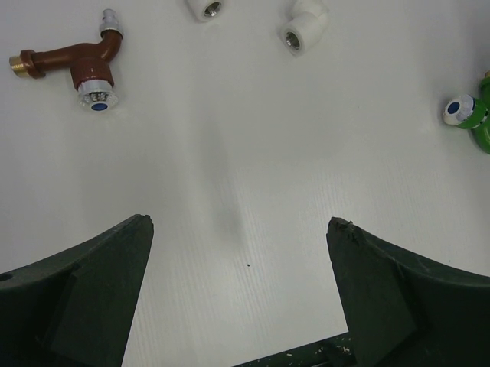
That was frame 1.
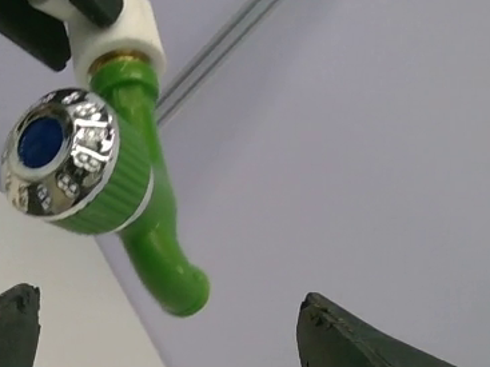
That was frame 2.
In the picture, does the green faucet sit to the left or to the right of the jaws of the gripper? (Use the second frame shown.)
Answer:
left
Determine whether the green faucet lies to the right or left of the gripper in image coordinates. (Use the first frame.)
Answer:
right
